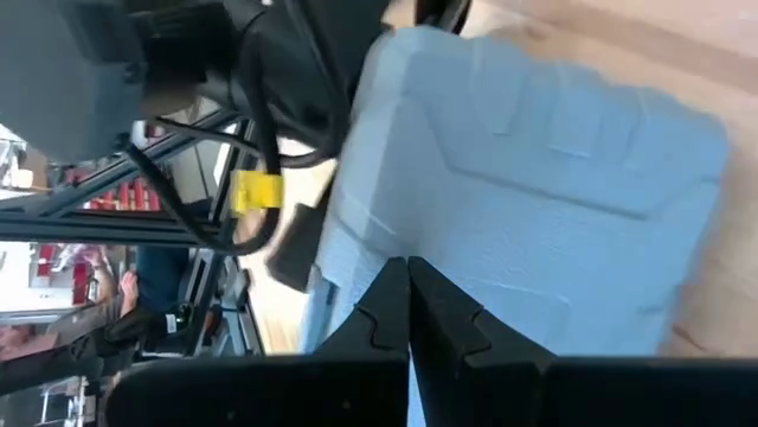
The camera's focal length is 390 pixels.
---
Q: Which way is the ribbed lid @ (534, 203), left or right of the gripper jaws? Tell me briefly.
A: Right, I think.
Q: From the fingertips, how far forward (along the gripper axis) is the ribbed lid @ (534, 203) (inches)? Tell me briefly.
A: Close to 0.7 in.
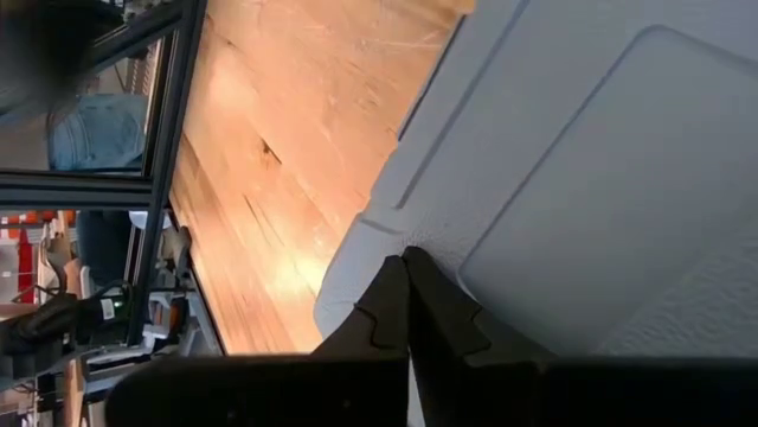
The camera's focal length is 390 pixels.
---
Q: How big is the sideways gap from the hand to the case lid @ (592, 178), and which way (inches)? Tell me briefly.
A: Best guess: 1.3 in to the right.
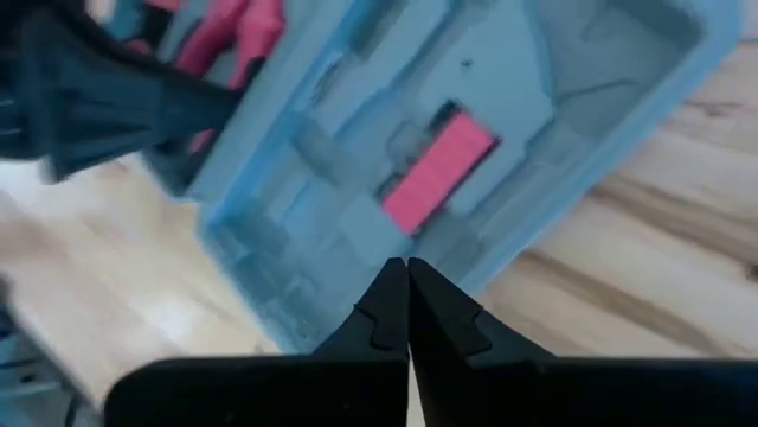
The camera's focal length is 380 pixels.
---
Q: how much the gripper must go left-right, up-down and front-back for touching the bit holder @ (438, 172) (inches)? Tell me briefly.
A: 0.6 in to the right, 0.7 in up and 2.2 in forward in the gripper frame.
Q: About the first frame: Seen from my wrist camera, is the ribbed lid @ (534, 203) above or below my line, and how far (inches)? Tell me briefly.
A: Shift 0.7 in up to line up.
